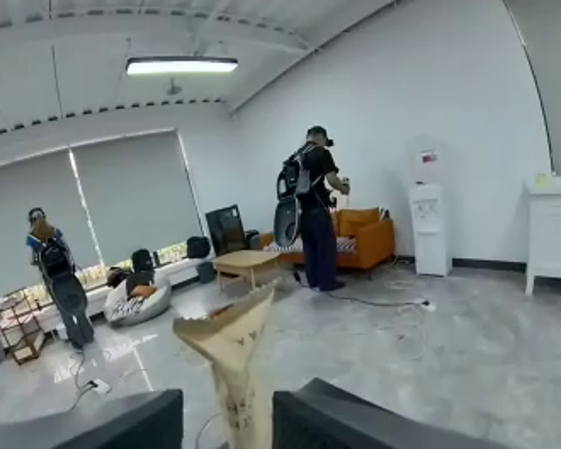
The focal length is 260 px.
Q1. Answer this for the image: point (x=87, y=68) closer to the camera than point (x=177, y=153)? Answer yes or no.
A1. yes

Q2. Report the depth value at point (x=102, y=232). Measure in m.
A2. Maybe 3.23 m.

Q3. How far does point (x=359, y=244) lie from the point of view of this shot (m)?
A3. That's 2.53 m.

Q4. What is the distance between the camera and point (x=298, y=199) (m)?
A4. Somewhere near 2.35 m.

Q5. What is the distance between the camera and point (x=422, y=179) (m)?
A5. It's about 2.38 m away.

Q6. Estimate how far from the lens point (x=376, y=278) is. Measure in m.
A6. The depth is 2.60 m.

